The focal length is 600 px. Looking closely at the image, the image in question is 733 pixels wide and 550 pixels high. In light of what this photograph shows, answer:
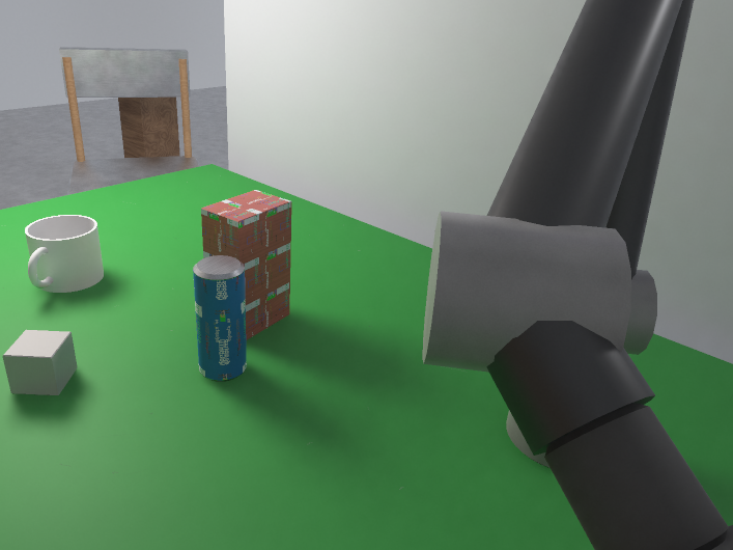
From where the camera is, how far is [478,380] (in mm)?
703

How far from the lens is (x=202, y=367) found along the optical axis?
658 mm

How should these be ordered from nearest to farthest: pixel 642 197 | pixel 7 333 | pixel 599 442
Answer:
pixel 599 442
pixel 642 197
pixel 7 333

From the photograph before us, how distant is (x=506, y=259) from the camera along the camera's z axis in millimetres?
268

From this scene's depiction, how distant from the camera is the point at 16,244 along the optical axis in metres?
0.93

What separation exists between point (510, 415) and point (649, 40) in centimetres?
38.0

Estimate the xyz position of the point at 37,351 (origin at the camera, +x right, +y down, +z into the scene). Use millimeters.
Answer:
(-337, 78, 606)

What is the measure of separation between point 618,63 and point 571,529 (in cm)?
38.5

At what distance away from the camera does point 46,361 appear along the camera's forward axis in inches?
23.64

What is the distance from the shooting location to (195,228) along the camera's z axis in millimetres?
1031

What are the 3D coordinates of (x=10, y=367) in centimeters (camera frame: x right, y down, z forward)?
(-36.3, 9.5, 60.3)

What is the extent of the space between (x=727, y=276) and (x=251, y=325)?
2.045 ft

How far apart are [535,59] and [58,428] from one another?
30.48 inches

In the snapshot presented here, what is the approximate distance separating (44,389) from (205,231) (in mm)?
239

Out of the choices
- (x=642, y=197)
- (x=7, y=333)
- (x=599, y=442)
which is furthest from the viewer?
(x=7, y=333)

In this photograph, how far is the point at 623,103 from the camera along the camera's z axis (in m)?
0.33

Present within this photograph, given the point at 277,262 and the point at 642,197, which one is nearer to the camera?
the point at 642,197

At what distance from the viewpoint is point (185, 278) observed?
0.87 metres

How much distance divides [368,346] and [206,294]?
0.23m

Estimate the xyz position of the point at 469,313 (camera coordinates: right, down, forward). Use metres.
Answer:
(0.045, 0.017, 0.267)

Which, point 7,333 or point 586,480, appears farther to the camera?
point 7,333

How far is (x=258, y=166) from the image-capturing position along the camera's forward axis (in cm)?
134.9
